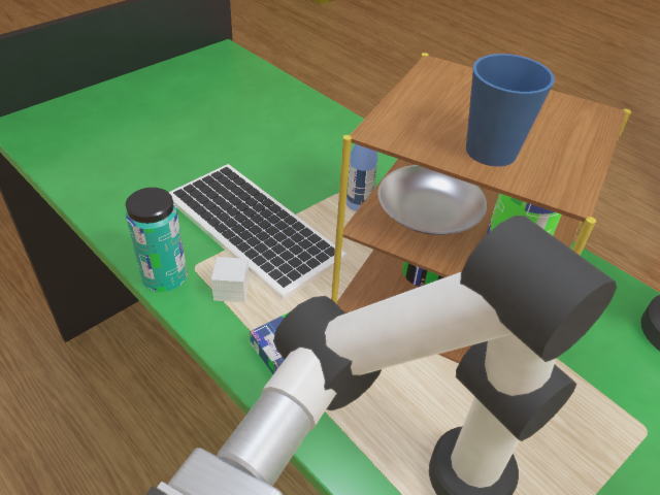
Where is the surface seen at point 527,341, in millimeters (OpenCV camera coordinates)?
(136, 65, 416)

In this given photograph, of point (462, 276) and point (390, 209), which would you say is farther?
point (390, 209)

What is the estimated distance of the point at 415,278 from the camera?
0.886 m

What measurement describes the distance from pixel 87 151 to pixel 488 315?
0.906 meters

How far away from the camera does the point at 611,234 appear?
204.7 cm

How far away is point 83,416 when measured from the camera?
1.472m

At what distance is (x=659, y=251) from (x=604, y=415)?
1.453 m

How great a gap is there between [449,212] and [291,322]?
12.90 inches

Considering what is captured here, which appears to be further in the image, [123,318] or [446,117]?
[123,318]

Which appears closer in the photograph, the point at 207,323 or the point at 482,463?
the point at 482,463

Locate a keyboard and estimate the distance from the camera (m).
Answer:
[257,230], 0.953 m

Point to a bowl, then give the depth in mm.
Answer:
[431,201], 812 mm

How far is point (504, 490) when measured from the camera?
652 mm

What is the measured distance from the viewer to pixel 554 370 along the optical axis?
52.9 cm

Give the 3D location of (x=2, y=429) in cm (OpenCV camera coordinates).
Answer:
(-77.6, 43.2, 143.7)

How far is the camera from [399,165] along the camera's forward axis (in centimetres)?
87.4

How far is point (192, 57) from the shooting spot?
1387 mm

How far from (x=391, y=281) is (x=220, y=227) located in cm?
28.1

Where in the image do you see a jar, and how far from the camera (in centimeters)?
[156, 238], 79.9 centimeters

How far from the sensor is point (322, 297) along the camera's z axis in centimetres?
57.8

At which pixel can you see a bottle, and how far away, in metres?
(361, 175), 0.971 metres
